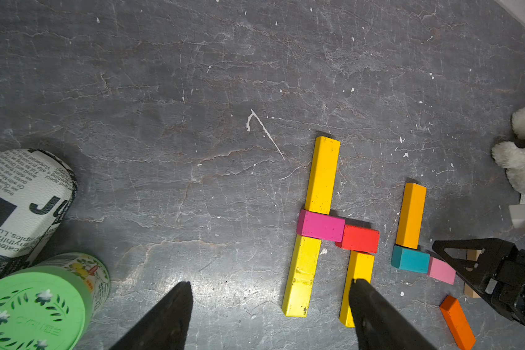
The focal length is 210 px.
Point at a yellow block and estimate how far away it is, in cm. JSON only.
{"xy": [306, 253], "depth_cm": 25.3}
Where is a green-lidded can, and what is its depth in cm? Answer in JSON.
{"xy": [36, 308], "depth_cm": 14.6}
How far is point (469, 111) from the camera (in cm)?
38.2
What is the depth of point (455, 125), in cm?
36.8
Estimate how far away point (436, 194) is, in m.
0.35
